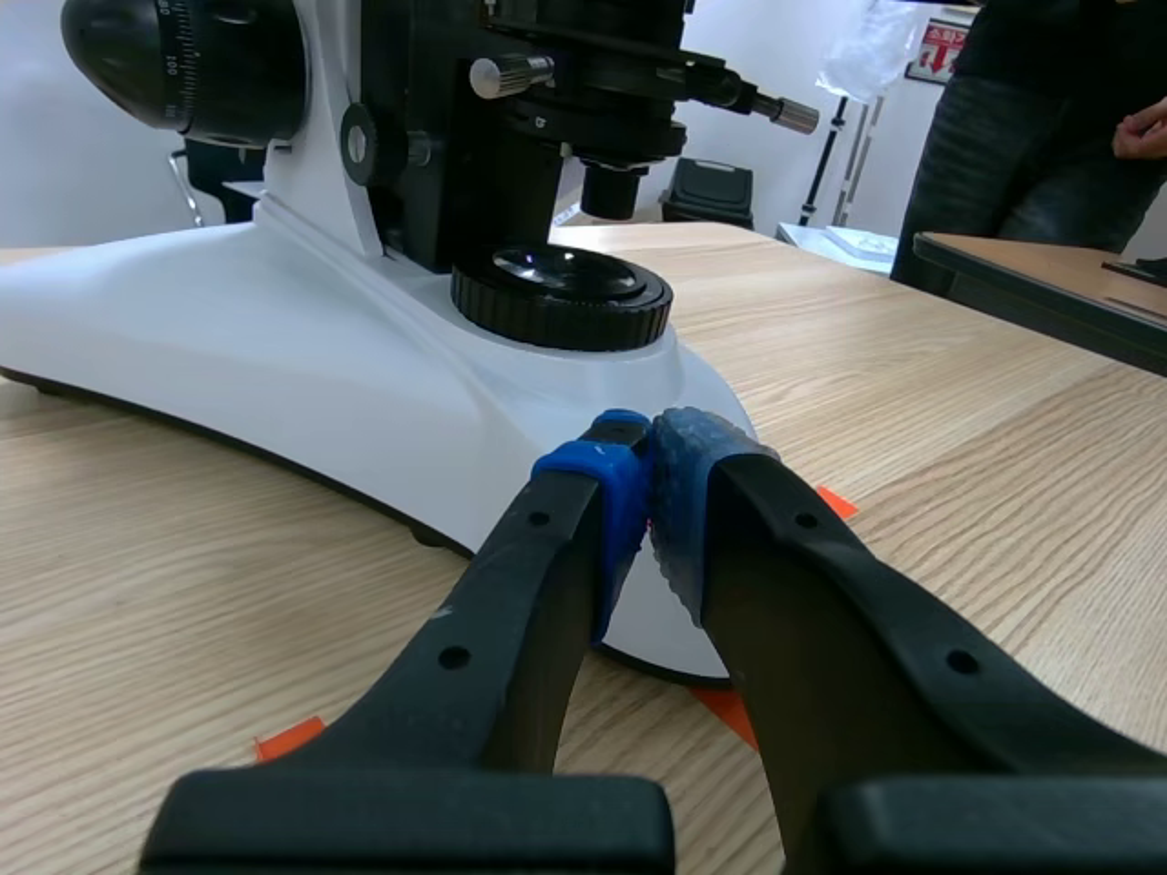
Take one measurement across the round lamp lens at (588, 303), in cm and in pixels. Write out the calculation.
True size: about 6.0 cm
Endpoints: (453, 278), (668, 318)
Size in the image = sqrt((668 - 453)^2 + (318 - 278)^2) = 219 px
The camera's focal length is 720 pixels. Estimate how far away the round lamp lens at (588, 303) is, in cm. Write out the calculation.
Distance from the camera = focal length * true size / size in the image = 720 * 6.0 / 219 = 19.7 cm
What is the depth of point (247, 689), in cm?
16.8
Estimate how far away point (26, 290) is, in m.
0.238
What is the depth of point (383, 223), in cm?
23.6
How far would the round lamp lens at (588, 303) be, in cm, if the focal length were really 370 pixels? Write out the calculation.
Distance from the camera = focal length * true size / size in the image = 370 * 6.0 / 219 = 10.1 cm
